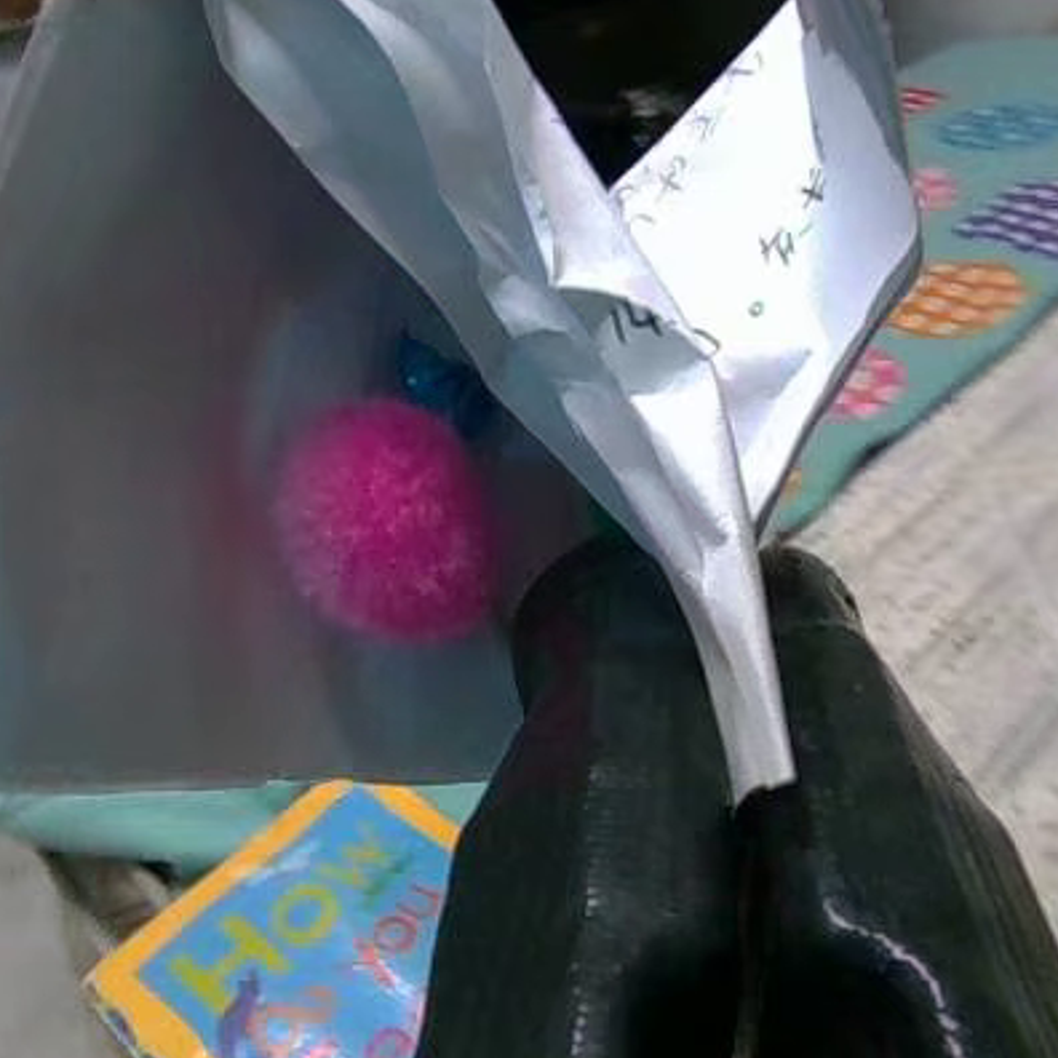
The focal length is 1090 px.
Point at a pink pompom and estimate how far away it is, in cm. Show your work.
Location: (380, 498)
Endpoints: (384, 399), (384, 634)
Size in the image = 634 − 399 = 235 px
Actual size ≈ 2.3 cm
Depth = focal length × actual size / size in the image = 1090 × 2.3 / 235 = 10.7 cm
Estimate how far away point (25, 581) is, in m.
0.083
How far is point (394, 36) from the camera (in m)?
0.075
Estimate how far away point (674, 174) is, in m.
0.116
